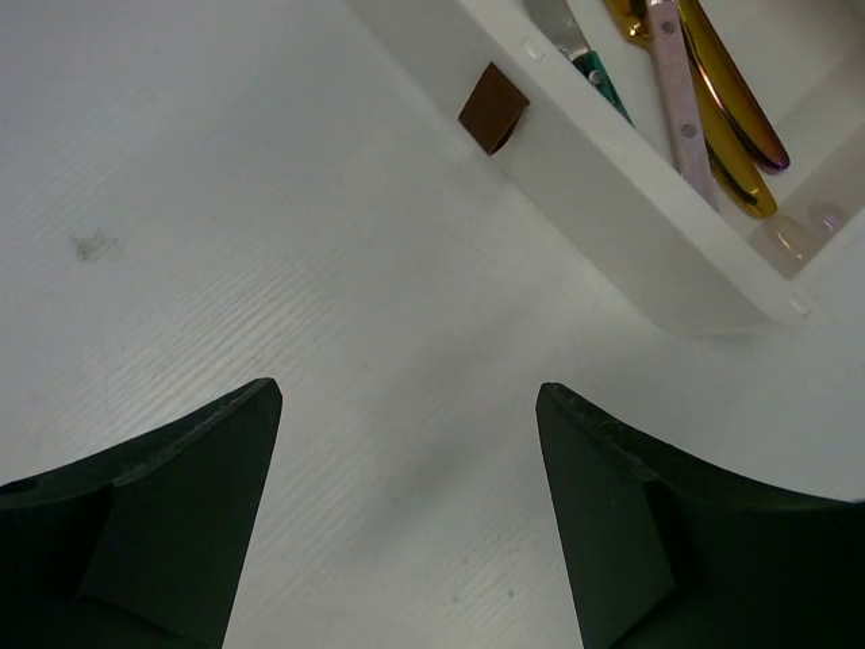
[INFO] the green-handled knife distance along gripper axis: 188 millimeters
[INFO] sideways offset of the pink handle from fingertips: Right by 116 millimeters
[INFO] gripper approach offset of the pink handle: 179 millimeters
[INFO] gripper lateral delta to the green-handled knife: Right by 69 millimeters
